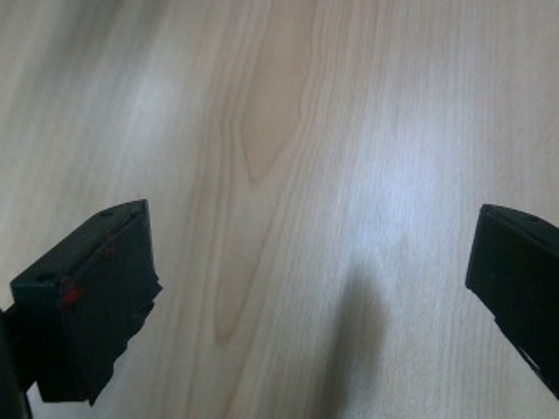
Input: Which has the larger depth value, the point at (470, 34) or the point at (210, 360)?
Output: The point at (470, 34), I'd say.
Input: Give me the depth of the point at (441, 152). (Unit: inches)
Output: Approximately 6.1 inches.
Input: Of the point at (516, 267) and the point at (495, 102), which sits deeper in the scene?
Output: The farther one is the point at (495, 102).
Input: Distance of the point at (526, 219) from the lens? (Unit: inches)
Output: Estimated at 3.3 inches.
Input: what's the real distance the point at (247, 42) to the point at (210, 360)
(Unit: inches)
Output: Roughly 5.1 inches.
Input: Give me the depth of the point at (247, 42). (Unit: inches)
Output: It's 6.5 inches away.
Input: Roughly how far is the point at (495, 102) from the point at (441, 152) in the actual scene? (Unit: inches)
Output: ~1.5 inches
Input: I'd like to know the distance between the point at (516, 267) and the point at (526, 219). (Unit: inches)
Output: I get 0.5 inches.
